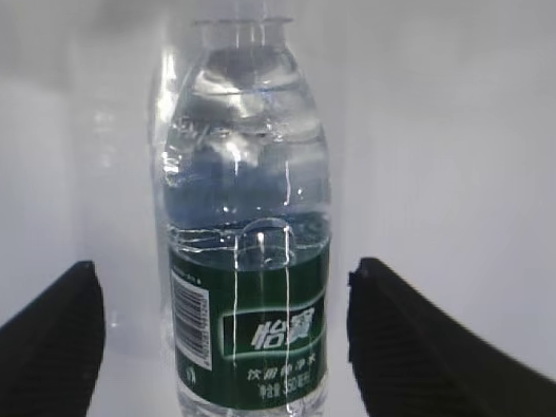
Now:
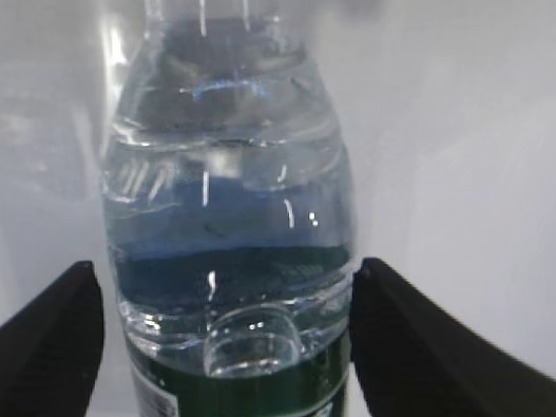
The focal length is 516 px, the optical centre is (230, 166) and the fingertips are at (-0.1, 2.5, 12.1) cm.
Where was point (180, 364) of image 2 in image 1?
[212, 262]
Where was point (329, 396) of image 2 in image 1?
[312, 301]
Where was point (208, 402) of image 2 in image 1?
[229, 292]
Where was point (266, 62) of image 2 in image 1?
[275, 76]
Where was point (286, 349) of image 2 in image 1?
[282, 254]
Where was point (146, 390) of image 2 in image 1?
[184, 291]
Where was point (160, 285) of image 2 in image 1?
[201, 209]
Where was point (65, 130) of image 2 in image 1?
[132, 123]
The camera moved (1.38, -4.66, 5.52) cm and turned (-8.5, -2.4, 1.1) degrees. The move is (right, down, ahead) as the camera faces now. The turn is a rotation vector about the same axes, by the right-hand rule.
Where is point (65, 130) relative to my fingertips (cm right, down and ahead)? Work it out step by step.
Same point in image 1: (132, 123)
Lens distortion: small
Corrected for the turn = (132, 123) rotated by (8.5, 2.4, -1.1) degrees = (151, 47)
Parallax in x = 151 − 65 = 86 px
Pixels from centre = 151 − 230 = -79 px
Depth = (focal length × move right − pixels from centre × move ahead) ÷ parallax = (516 × 1.38 − (-79) × 5.52) ÷ 86 = (712.08 − (-436.08)) ÷ 86 = 1148.16 ÷ 86 = 13.4 cm
Right of the camera = (x − centre x) × depth ÷ focal length = (65 − 230) × 13.4 ÷ 516 = -4.3 cm
Down from the camera = (y − centre y) × depth ÷ focal length = (130 − 166) × 13.4 ÷ 516 = -0.9 cm
From the fingertips = (right, down, depth) − fingertips = (-4.3, -0.9, 13.4) − (-0.1, 2.5, 12.1) = (-4.2, -3.4, 1.3) cm
Would the fingertips close on that exact spot? no
